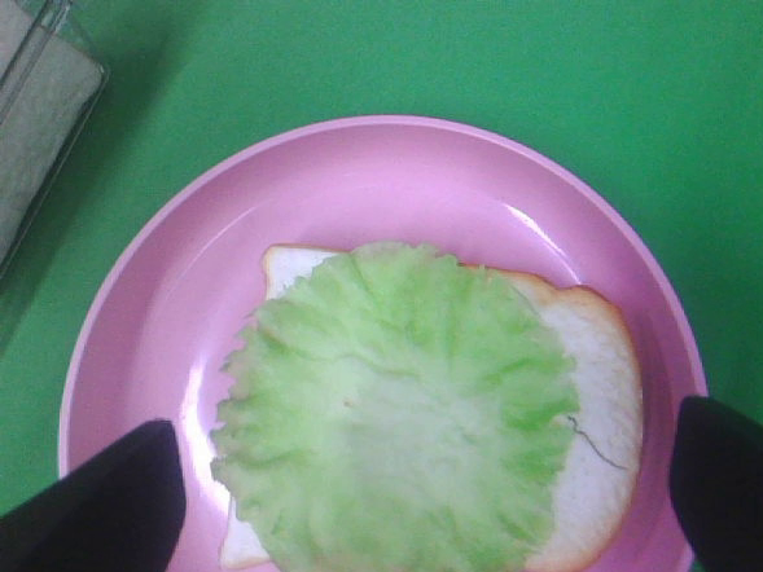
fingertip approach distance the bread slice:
0.07 m
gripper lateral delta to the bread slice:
0.06 m to the right
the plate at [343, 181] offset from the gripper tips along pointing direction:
0.14 m
